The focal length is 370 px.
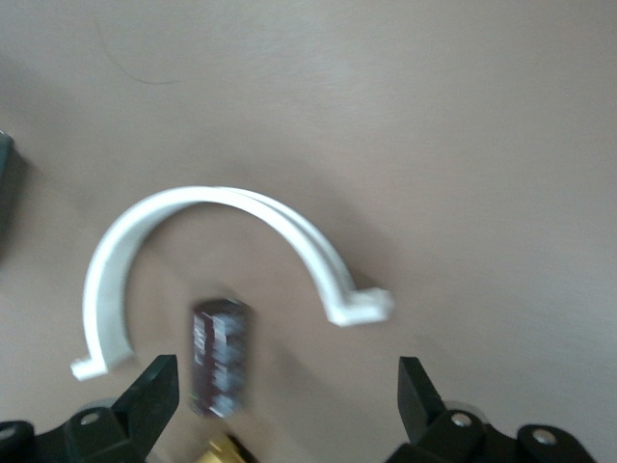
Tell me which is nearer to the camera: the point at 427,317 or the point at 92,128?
the point at 427,317

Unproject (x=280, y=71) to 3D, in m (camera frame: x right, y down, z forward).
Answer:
(-0.017, -0.088, 0.200)

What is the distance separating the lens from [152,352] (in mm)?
246

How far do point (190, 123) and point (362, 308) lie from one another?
14.2cm

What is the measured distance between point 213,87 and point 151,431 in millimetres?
172

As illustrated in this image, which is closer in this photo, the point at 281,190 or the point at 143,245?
the point at 281,190

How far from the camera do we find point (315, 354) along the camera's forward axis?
0.218m

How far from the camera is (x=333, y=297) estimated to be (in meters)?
0.185

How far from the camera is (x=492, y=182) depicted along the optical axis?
184 millimetres

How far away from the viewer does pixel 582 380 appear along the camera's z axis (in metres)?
0.187

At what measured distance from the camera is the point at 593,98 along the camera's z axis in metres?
0.169

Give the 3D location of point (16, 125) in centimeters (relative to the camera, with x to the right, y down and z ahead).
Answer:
(-19.5, -7.2, 24.5)

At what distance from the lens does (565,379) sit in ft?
0.619

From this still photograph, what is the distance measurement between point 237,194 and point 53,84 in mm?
151

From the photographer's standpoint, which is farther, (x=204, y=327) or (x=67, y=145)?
(x=67, y=145)

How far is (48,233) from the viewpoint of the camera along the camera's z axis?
0.252m

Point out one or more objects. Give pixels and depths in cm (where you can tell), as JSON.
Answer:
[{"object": "dark cylindrical capacitor", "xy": [221, 356], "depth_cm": 20.8}, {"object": "white half-ring clamp", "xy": [217, 196]}]

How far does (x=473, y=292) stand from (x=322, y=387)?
0.334 ft
